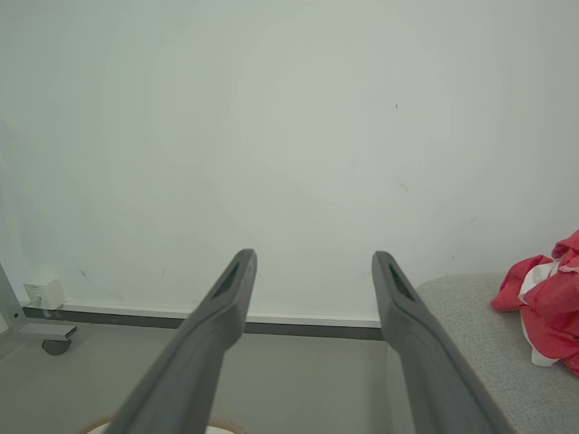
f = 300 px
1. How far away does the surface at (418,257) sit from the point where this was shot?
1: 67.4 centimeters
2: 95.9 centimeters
1
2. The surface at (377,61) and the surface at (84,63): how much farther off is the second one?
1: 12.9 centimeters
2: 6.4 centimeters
1
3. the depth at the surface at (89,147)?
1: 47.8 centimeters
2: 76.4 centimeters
2
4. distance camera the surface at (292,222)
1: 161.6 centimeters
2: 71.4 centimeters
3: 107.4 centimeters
2
